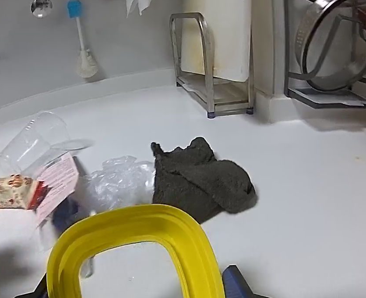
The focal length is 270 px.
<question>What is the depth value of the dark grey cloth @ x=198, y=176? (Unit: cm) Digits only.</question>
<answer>23</answer>
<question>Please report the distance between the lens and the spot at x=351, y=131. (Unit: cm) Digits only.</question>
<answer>39</answer>
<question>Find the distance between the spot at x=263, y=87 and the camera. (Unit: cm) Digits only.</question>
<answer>42</answer>
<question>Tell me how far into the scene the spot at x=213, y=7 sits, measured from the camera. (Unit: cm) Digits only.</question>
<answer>36</answer>
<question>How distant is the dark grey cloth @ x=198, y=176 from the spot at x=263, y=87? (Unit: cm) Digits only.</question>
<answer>26</answer>
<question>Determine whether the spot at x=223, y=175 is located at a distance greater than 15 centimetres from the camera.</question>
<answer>Yes</answer>
